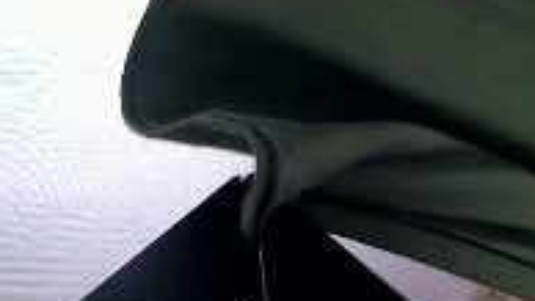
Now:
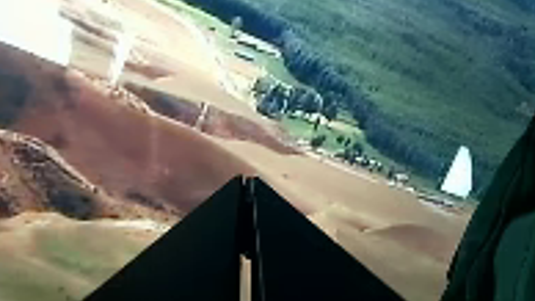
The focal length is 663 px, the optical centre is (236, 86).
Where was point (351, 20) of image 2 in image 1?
out of view
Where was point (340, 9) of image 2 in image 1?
out of view
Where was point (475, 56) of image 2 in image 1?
out of view
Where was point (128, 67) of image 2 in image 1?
out of view
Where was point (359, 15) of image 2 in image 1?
out of view
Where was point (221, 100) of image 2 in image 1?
out of view
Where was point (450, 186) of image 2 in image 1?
out of view
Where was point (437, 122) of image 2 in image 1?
out of view
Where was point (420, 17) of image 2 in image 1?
out of view
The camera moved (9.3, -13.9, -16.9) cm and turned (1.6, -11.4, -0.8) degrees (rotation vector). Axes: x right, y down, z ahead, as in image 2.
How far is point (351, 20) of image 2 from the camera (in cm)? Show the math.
In image 1: out of view, so can't triangulate
Depth by eye ≈ 38.9 cm
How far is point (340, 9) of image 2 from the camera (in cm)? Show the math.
In image 1: out of view, so can't triangulate
Depth by eye ≈ 38.6 cm
